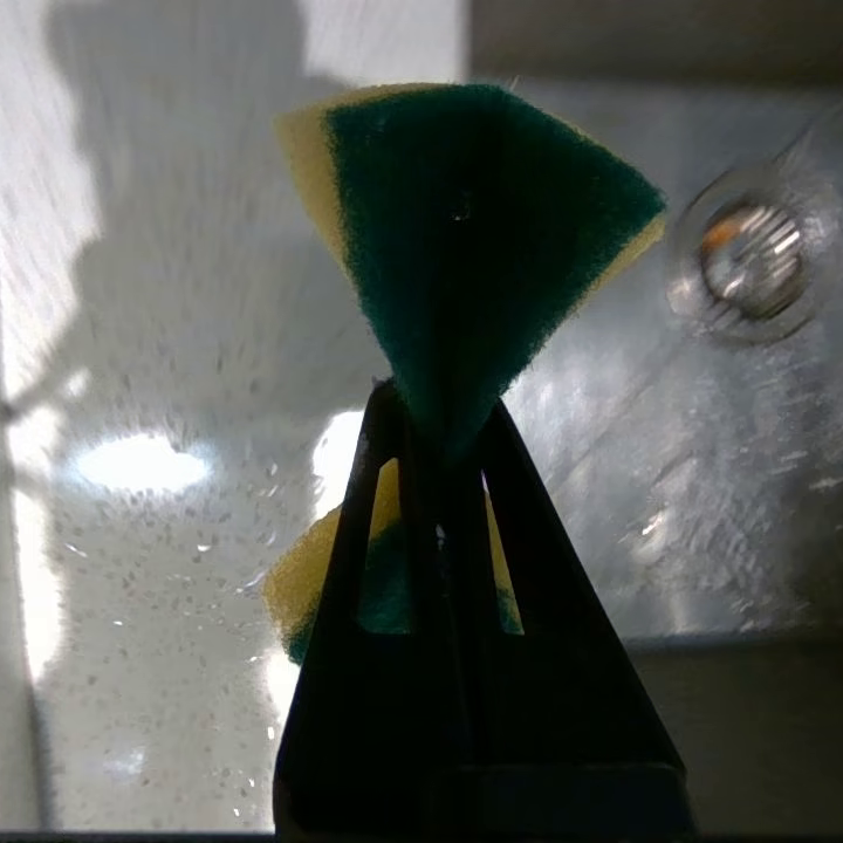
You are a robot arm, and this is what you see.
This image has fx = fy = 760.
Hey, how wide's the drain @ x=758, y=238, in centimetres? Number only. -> 12.8
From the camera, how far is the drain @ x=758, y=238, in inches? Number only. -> 20.7
